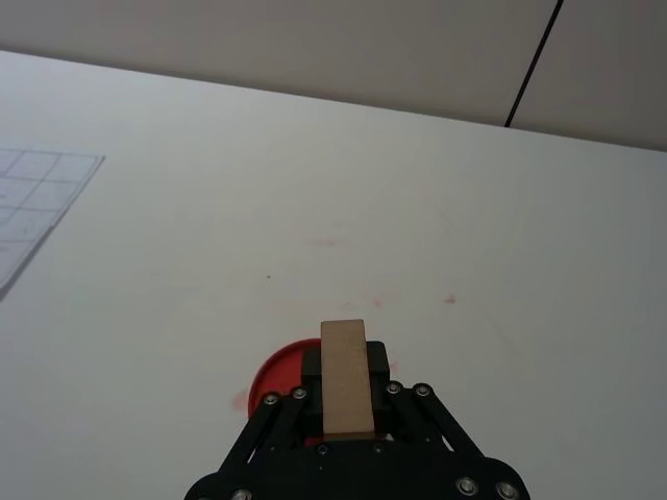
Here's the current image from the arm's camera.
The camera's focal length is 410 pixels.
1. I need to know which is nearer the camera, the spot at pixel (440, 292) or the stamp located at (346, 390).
Going with the stamp located at (346, 390).
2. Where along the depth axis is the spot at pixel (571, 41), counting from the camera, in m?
Maybe 0.361 meters.
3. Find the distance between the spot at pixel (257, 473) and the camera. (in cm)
Its depth is about 10.1 centimeters.
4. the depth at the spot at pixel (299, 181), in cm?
I'd say 31.7 centimeters.
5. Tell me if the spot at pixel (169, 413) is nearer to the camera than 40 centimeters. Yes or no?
Yes.
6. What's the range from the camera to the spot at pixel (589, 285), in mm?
Somewhere near 283 millimeters.
